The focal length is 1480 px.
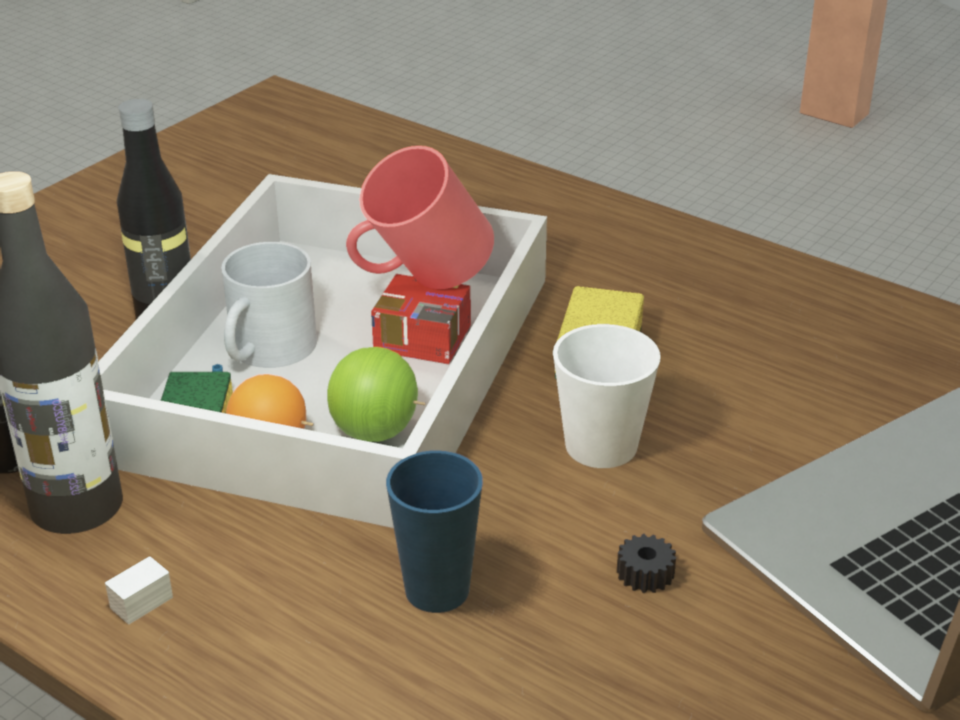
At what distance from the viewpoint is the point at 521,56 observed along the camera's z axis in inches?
148.40

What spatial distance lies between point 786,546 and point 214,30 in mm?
3080

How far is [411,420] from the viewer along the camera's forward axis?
4.305ft

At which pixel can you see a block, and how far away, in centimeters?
[139,590], 110.5 centimeters

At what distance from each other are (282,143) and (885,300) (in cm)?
72.8

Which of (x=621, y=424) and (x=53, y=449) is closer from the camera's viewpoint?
(x=53, y=449)

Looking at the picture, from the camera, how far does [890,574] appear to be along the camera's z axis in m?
1.14

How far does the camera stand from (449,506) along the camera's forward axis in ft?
3.69

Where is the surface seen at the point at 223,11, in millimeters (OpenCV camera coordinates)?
(-698, -948, 4019)

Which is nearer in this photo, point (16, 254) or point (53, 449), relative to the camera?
point (16, 254)

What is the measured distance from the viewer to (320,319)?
1.45 m

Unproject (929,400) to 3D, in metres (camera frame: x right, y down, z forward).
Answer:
(0.408, 0.037, 1.340)

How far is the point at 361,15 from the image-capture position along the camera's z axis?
3.99 metres

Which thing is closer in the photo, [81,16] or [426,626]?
[426,626]

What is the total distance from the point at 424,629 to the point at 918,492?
0.43m

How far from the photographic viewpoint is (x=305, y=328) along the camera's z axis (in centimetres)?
137.5

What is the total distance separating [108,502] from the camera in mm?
1201

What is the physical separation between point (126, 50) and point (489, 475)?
285.6 cm
